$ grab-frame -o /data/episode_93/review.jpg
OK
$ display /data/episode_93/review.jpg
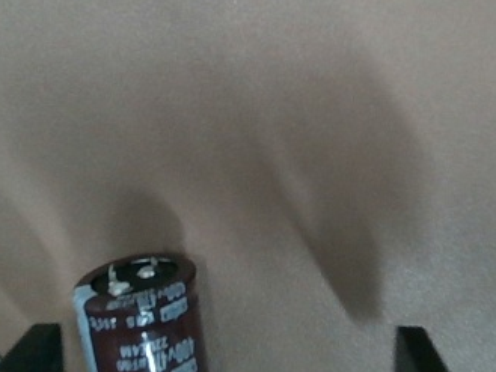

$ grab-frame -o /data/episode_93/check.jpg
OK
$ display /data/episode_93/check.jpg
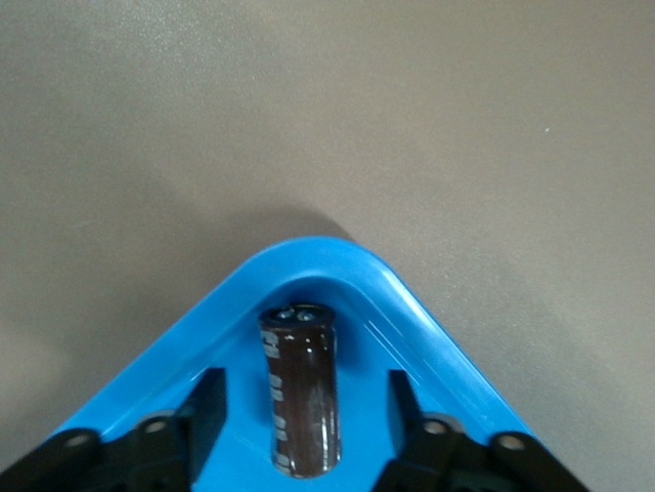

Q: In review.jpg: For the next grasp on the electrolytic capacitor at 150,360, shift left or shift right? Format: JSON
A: {"result": "left"}
